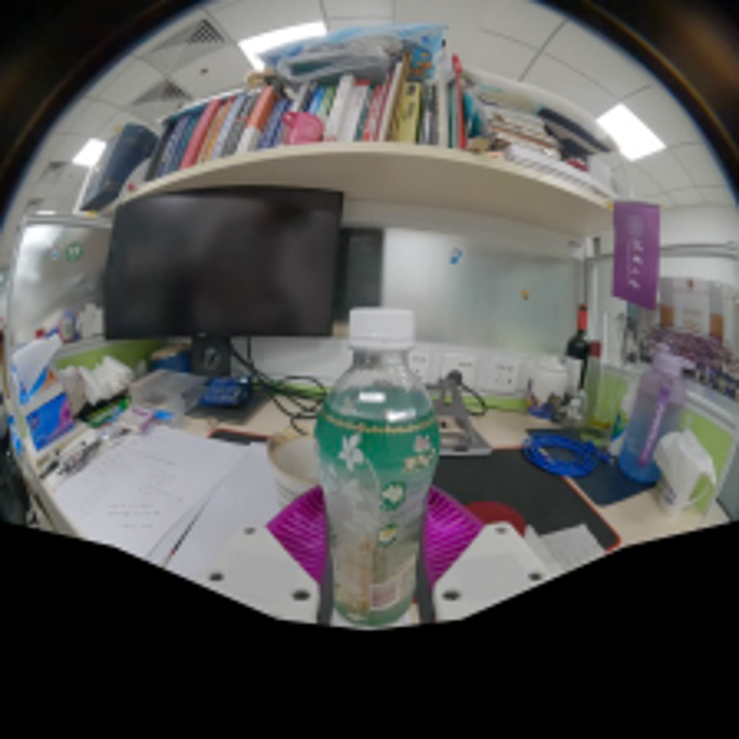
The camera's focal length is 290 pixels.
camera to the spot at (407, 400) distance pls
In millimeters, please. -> Approx. 104 mm.
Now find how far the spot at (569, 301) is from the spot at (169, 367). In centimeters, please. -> Approx. 101.8 cm.
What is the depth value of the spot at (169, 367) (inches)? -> Approx. 21.8 in.
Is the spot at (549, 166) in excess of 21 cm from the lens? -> Yep.
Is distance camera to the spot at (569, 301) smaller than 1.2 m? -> Yep.
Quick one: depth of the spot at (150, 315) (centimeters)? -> Approx. 46.9 cm.
